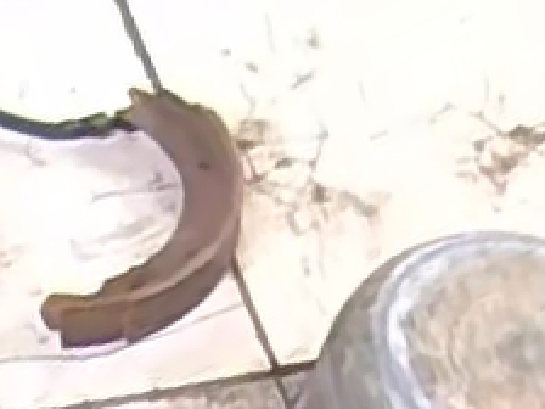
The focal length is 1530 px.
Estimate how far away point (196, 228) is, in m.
0.985
